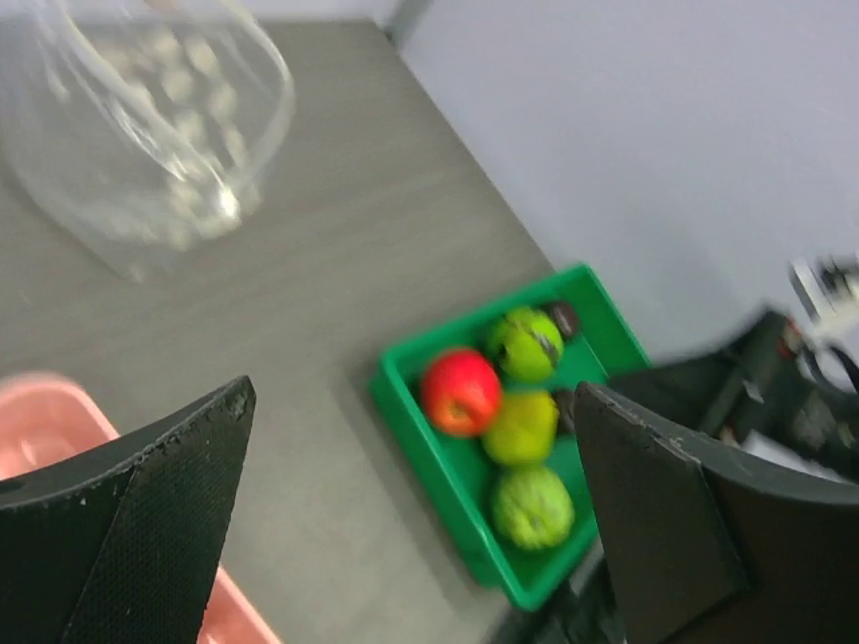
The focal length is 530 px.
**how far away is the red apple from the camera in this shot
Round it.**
0.48 m

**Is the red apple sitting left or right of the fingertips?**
right

